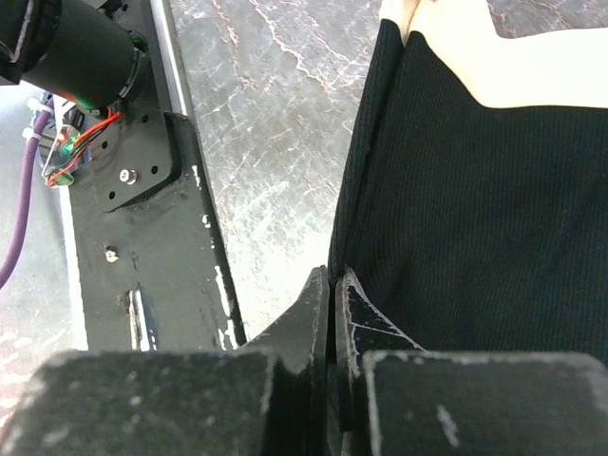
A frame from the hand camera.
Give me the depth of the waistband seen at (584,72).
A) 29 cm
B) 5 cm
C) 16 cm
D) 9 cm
C) 16 cm
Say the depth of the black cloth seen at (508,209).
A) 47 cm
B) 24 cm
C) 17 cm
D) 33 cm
C) 17 cm
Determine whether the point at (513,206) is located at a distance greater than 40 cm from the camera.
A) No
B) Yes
A) No
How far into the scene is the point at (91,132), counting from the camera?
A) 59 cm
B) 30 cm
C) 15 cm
B) 30 cm
